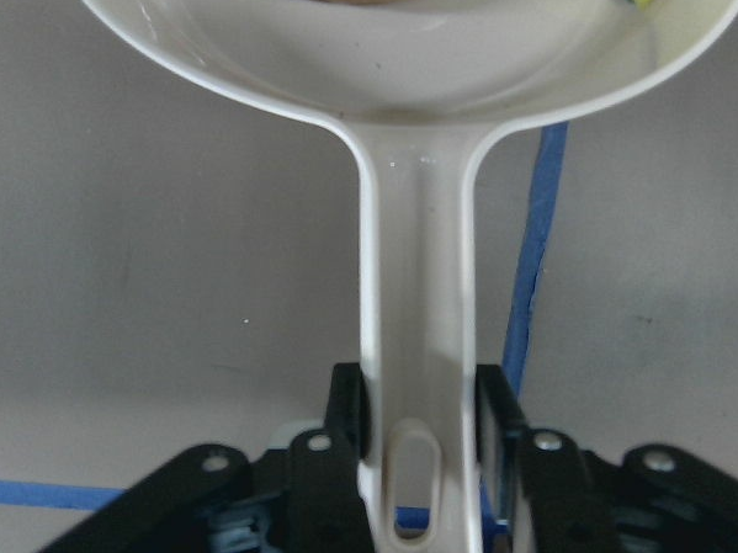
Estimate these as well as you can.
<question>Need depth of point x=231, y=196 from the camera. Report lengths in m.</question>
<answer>Approximately 0.221 metres.</answer>
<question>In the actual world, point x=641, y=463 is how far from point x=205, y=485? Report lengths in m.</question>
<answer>~0.072 metres</answer>
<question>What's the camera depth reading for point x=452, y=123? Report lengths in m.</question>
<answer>I'd say 0.154 metres.</answer>
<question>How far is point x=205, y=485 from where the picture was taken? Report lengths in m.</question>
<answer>That's 0.090 metres.</answer>
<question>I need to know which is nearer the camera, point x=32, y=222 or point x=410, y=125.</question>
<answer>Pretty sure it's point x=410, y=125.</answer>
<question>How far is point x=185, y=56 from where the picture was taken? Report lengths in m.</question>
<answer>Looks like 0.157 metres.</answer>
